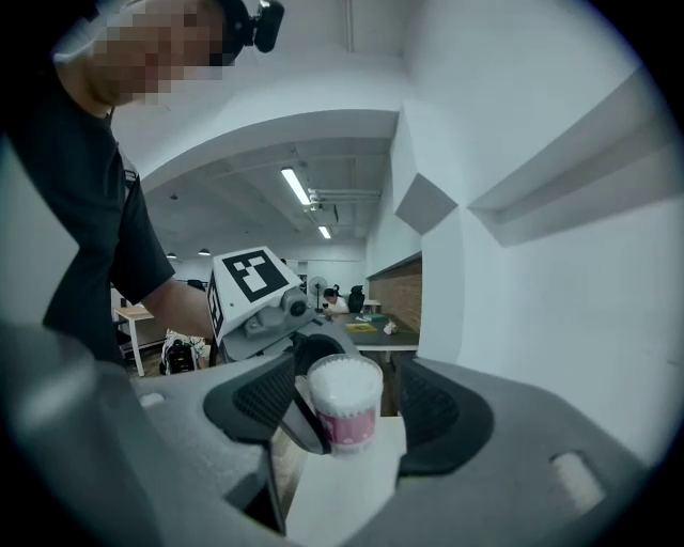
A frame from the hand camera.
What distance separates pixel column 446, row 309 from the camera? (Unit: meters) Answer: 0.60 meters
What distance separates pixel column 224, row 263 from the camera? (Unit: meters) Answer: 0.13 meters
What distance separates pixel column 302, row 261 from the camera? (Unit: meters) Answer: 5.52 meters
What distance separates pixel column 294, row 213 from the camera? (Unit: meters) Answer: 4.78 meters
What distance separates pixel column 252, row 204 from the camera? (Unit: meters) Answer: 4.08 meters
